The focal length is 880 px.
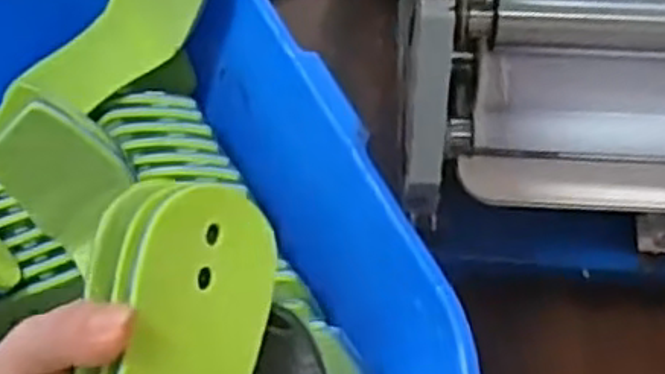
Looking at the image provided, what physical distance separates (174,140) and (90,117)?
0.209 ft

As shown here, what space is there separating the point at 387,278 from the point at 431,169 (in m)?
0.074

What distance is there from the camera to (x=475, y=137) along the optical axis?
0.603m

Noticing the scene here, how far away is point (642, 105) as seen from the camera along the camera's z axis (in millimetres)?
604

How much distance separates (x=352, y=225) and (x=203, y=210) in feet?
0.822

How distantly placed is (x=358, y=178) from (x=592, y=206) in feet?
0.577

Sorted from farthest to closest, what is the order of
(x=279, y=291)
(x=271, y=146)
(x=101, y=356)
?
1. (x=271, y=146)
2. (x=279, y=291)
3. (x=101, y=356)

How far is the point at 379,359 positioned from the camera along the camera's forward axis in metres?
0.578

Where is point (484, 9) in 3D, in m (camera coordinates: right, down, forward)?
(0.097, -0.113, 0.557)

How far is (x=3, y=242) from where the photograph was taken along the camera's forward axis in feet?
2.105

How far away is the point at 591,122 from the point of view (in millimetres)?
609

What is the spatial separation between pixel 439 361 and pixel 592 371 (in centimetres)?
20.5

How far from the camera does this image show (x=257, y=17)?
1.981 ft

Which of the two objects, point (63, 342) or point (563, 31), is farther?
point (563, 31)

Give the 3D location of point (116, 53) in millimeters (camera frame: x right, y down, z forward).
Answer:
(-158, -97, 630)

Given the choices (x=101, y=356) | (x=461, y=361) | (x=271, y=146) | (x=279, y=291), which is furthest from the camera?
(x=271, y=146)

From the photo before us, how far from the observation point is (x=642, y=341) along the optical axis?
68.0cm

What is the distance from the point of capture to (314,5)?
82.6cm

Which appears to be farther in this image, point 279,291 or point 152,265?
point 279,291

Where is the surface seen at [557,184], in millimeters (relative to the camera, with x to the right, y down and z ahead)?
(157, -2, 619)

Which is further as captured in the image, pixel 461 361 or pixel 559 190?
pixel 559 190

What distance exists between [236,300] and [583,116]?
1.170 ft

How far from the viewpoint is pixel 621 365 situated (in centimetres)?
67.6
